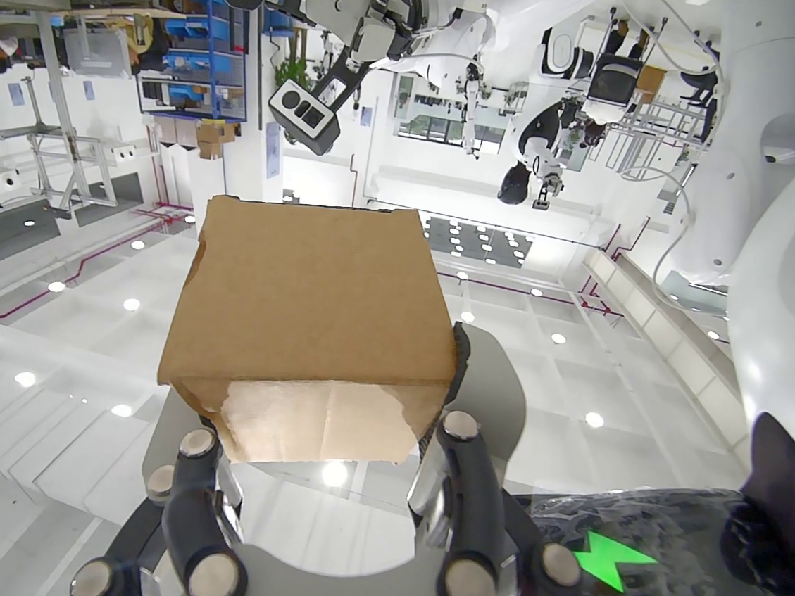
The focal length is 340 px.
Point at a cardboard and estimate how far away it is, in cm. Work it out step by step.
Pixel: (311, 338)
Edges: (171, 324), (454, 345)
Apparent size = sqrt((454 - 171)^2 + (345 - 324)^2) = 284 px
Actual size ≈ 8.0 cm
Depth = focal length * actual size / apparent size = 340 * 8.0 / 284 = 9.6 cm
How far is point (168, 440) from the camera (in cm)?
8.9
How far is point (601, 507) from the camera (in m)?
0.242
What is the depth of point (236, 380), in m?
0.086
